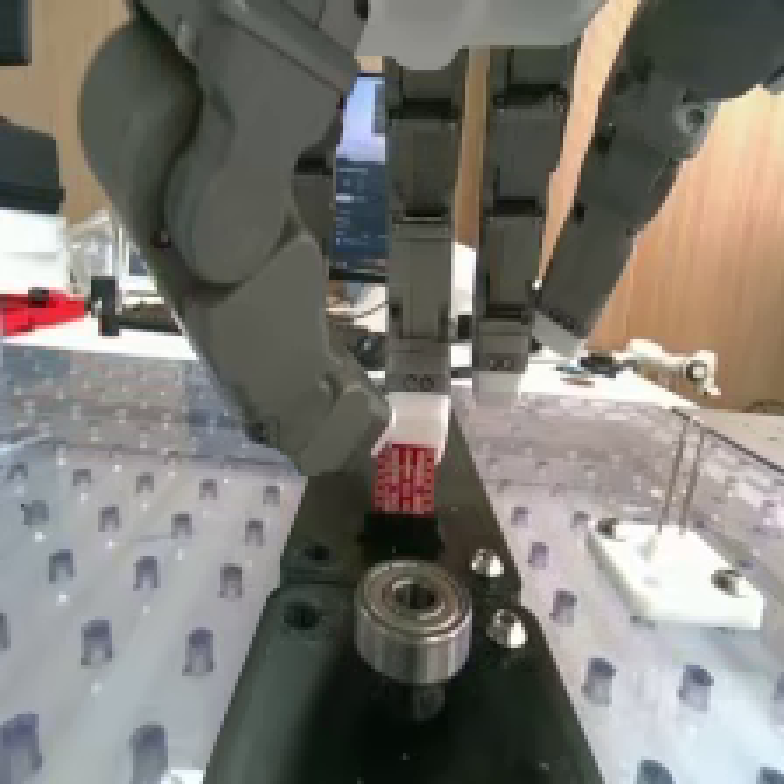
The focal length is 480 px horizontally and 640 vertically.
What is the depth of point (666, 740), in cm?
10.5
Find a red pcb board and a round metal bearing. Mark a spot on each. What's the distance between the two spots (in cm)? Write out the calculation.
Red pcb board: at (404, 481), depth ≈ 15.5 cm
Round metal bearing: at (414, 621), depth ≈ 9.2 cm
Offset in the image plane ≈ 1.1 cm
Depth offset = 15.5 - 9.2 = 6.3 cm
Distance = √(offset in the image plane² + depth offset²) = √(1.1² + 6.3²) = 6.4 cm
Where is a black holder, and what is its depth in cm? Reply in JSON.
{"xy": [397, 540], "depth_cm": 14.9}
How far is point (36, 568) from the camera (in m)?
0.137
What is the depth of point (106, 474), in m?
0.193
